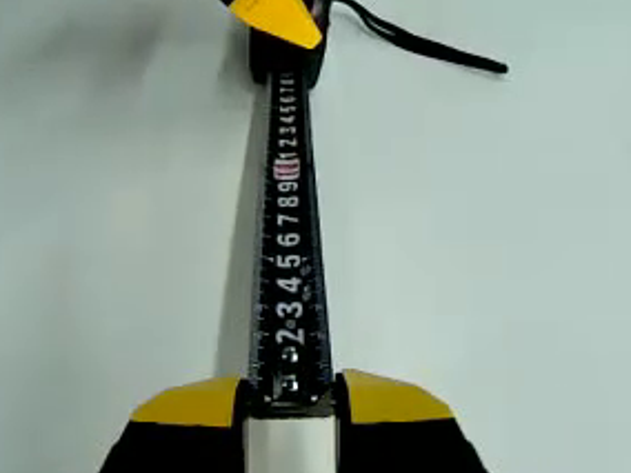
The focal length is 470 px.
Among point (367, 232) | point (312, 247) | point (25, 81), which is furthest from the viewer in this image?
point (25, 81)

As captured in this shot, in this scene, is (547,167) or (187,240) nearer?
(187,240)

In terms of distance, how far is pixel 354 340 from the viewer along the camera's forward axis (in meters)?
0.190

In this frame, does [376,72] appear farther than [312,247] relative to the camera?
Yes

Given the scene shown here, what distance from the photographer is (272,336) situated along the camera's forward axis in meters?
0.133

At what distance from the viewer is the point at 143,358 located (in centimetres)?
17.3

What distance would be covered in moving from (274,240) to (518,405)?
125mm

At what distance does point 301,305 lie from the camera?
141 millimetres

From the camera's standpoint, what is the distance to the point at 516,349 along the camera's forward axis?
193 millimetres

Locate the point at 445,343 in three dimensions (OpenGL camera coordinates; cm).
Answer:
(5.5, -4.7, -19.2)

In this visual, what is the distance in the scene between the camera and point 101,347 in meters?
0.173

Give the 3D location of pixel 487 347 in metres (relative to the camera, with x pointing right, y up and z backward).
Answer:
(0.075, -0.051, -0.193)

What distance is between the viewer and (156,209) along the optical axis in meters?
0.214

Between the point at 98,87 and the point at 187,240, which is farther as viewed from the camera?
the point at 98,87

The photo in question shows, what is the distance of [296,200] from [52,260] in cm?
11.7

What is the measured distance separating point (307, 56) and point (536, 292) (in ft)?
0.582

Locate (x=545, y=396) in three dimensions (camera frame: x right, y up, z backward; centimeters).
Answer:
(10.0, -7.4, -18.1)

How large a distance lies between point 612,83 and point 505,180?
19.9 centimetres

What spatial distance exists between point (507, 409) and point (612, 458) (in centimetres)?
6.1

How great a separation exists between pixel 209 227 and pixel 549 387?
0.561 feet

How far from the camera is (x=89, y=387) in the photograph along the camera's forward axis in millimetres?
163

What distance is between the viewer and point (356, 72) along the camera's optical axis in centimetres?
29.4

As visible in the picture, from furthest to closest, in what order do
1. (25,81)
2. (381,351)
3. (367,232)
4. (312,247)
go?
(25,81) > (367,232) > (381,351) > (312,247)
